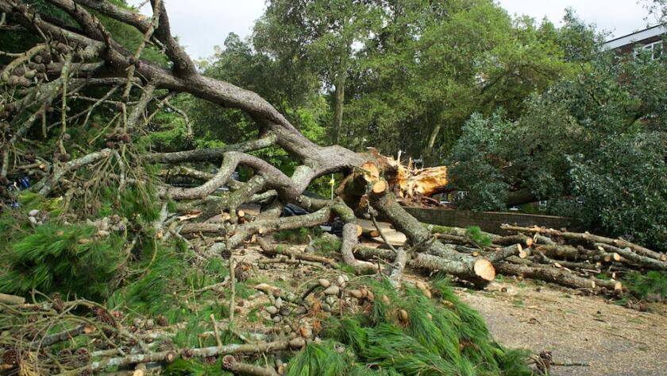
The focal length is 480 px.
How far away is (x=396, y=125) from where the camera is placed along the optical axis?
20.1 m

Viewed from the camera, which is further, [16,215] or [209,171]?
[209,171]

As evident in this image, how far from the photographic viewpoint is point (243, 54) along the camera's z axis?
18969mm

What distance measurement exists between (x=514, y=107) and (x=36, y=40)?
1485 centimetres

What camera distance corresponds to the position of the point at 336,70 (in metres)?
17.6

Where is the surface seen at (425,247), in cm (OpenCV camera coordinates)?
(127, 82, 663)

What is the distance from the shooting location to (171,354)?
2334mm

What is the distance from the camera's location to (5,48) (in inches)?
343

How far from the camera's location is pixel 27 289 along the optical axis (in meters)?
2.84

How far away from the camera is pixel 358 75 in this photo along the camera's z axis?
64.7ft

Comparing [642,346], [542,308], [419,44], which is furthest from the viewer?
[419,44]

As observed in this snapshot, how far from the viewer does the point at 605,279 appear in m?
6.08

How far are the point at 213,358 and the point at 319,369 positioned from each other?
0.56 meters

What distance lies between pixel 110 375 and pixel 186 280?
1.55 meters

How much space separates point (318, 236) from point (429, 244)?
2.16 metres

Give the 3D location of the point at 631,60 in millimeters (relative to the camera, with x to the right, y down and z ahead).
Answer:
(6593, -2809, 10617)

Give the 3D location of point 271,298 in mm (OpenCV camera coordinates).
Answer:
(-465, 823, 3580)

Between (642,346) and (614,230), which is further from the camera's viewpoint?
(614,230)

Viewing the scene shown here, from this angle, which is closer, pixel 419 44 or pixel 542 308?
pixel 542 308

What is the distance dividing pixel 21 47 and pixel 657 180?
1140 cm

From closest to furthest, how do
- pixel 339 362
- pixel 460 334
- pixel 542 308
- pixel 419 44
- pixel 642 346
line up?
pixel 339 362, pixel 460 334, pixel 642 346, pixel 542 308, pixel 419 44

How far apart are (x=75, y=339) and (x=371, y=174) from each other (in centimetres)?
659

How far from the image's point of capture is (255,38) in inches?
738
